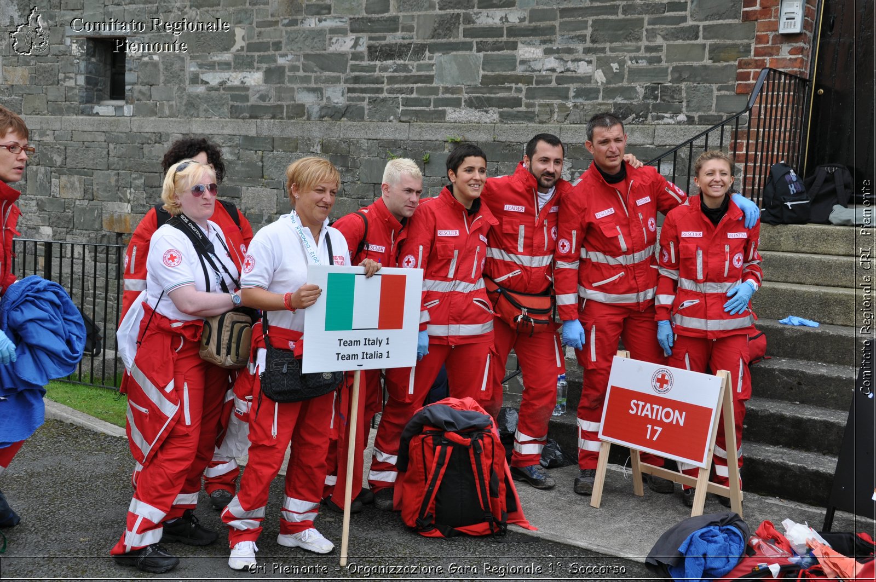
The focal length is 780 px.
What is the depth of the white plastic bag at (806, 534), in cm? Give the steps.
Endpoints: (781, 521), (830, 546)
Real span ≈ 26.4 cm
Span in pixels = √((830 − 781)² + (546 − 521)²) = 55 px
Depth = focal length × real span ÷ span in pixels = 780 × 26.4 ÷ 55 = 374.4 cm
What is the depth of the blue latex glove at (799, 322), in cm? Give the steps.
Endpoints: (779, 320), (819, 325)
Real span ≈ 32.4 cm
Span in pixels = √((819 − 779)² + (325 − 320)²) = 40 px
Depth = focal length × real span ÷ span in pixels = 780 × 32.4 ÷ 40 = 631.8 cm
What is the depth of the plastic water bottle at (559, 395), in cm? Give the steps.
Endpoints: (564, 373), (558, 416)
Real span ≈ 35.7 cm
Span in pixels = √((564 − 558)² + (416 − 373)²) = 43 px
Depth = focal length × real span ÷ span in pixels = 780 × 35.7 ÷ 43 = 647.6 cm
